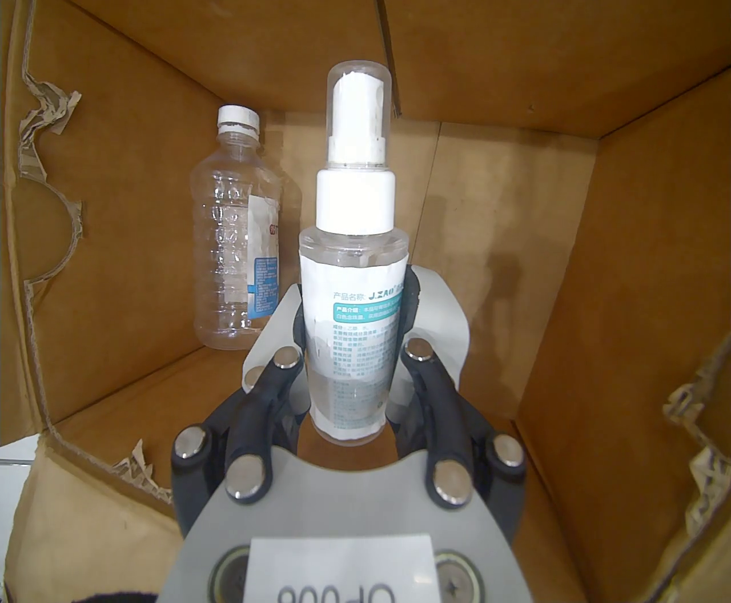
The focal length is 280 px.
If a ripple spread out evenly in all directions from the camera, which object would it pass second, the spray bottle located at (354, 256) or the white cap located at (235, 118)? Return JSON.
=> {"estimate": "the white cap"}
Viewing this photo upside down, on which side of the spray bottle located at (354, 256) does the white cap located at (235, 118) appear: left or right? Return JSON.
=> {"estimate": "right"}
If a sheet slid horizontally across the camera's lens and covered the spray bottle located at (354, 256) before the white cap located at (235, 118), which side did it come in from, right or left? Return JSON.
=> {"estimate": "right"}
